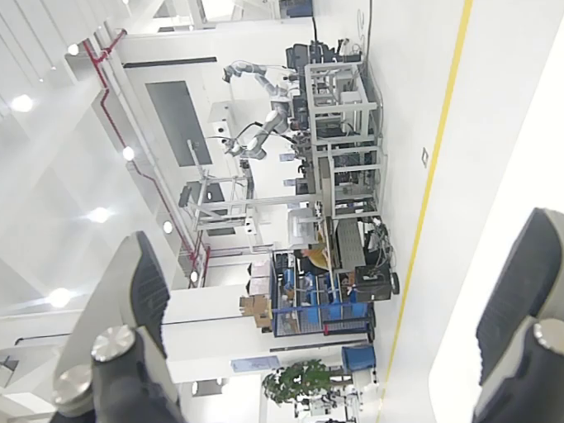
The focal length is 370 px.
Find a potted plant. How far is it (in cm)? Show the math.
Pixel: (307, 377)
Opposite edges: (263, 391), (330, 370)
Span in pixels = sqrt((330 - 263)**2 + (391 - 370)**2) = 70 px
Actual span ~ 116.9 cm
Depth = focal length * actual span / span in pixels = 370 * 116.9 / 70 = 617.9 cm
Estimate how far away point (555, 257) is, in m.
0.084
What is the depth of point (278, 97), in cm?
447.1
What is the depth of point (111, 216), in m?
6.299
